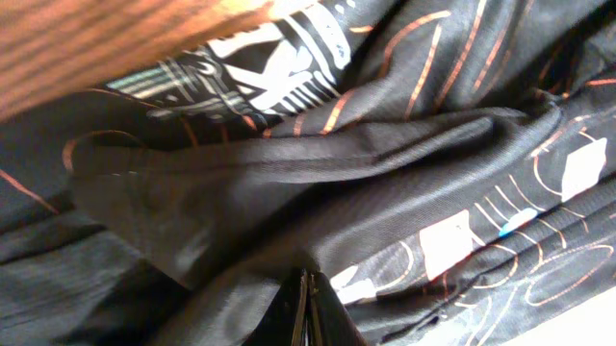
is the fabric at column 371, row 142 on the gripper's right side
yes
Does the hand have to go higher or lower in its camera image to point at the fabric?
up
